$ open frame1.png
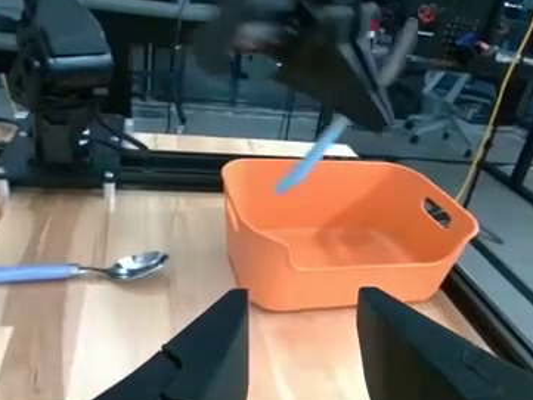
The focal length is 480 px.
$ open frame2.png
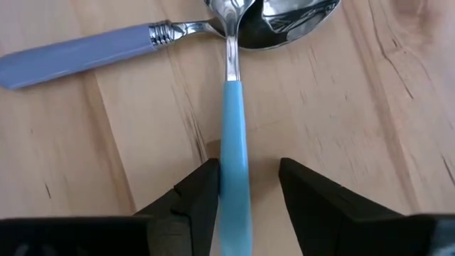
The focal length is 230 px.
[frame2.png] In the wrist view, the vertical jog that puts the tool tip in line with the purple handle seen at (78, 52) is 2.0 inches up.
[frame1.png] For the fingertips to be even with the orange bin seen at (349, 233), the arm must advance 14.6 inches.
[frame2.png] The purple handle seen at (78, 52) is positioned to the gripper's left.
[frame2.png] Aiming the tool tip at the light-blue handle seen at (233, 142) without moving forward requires 0.4 inches left and 0.6 inches up.
